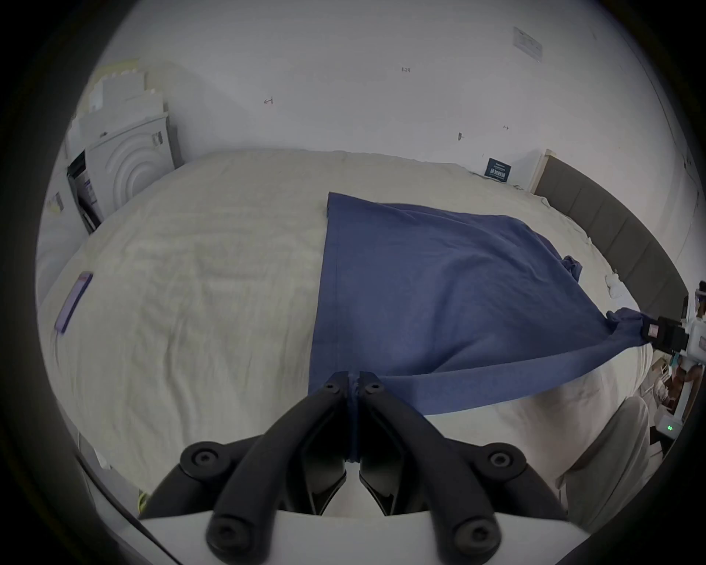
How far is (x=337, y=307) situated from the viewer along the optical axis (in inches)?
9.38

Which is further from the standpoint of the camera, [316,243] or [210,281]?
[316,243]

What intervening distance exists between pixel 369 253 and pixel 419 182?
17.24 inches

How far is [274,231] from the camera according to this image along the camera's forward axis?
33.2cm

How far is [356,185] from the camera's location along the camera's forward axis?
50.0 cm

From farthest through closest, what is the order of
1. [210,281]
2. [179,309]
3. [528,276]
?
[528,276], [210,281], [179,309]

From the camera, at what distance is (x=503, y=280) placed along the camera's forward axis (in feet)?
0.95

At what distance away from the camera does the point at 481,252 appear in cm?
33.0

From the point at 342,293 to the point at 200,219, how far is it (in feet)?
1.16

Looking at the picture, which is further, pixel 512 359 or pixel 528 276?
pixel 528 276

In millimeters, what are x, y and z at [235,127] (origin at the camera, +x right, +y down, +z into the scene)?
(-627, -829, 786)

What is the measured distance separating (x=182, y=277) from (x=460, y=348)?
39.0 centimetres

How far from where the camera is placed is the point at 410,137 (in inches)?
34.08

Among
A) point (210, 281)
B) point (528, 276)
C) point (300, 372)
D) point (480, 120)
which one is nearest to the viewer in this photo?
point (300, 372)

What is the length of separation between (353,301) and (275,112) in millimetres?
1086

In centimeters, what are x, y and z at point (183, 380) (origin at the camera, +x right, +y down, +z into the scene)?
(-17.9, 10.2, 15.4)

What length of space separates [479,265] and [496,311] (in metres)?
0.09

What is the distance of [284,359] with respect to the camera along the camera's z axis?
0.19m

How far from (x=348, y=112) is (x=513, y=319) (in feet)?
3.47

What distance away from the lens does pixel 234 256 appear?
284 millimetres

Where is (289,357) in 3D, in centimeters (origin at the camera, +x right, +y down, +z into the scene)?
(-6.5, 7.5, 19.6)

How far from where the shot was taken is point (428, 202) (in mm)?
478

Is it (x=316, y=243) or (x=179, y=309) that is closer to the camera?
(x=179, y=309)
